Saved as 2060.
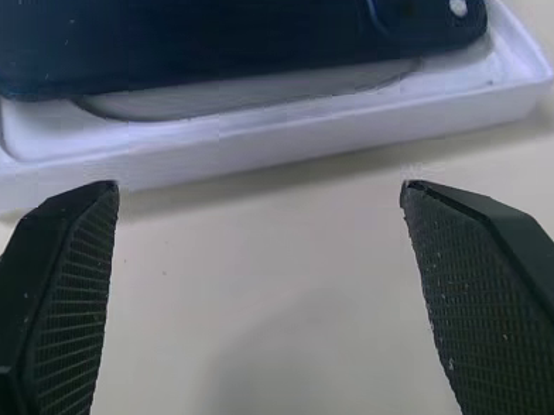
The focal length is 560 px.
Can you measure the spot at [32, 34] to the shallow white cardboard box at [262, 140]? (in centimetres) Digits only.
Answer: 7.0
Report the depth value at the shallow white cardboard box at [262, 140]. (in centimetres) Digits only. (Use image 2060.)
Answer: 16.1
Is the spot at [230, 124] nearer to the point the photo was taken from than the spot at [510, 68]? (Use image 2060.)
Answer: Yes
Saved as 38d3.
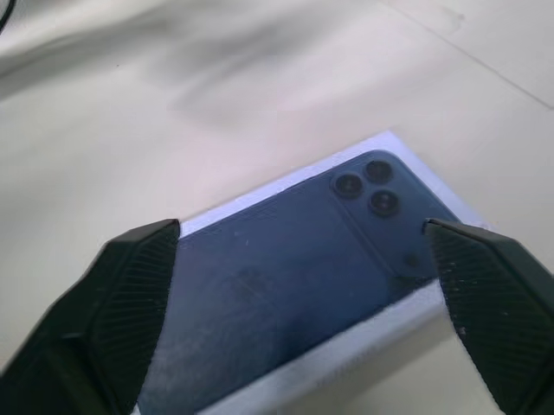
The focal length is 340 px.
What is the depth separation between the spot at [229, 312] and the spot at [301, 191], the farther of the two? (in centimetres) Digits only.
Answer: 3.7
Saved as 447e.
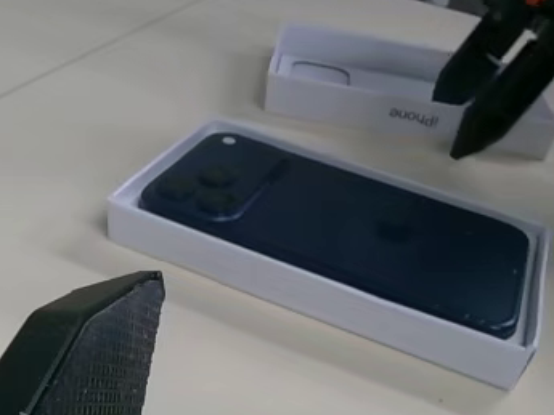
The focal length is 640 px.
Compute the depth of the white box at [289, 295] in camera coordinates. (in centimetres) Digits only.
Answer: 23.4
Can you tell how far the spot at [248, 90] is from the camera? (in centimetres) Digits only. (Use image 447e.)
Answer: 40.6
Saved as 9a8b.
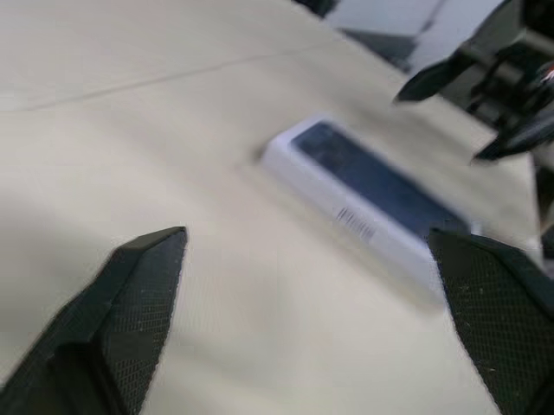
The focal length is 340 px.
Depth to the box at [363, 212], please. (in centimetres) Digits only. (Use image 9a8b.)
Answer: 23.4
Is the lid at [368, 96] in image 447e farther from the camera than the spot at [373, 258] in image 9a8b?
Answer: Yes
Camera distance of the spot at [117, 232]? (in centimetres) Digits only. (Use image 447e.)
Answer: 25.4
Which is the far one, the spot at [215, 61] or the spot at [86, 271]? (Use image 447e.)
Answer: spot at [215, 61]
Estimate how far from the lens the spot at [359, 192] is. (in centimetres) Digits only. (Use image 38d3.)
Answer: 17.2
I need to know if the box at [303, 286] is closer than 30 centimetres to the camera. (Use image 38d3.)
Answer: Yes
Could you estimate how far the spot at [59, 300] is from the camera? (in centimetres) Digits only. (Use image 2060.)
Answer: 6.6
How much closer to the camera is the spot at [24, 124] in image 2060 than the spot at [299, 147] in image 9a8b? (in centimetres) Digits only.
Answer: 10.3
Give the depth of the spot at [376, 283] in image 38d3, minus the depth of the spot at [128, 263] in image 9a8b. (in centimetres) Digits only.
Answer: 7.1
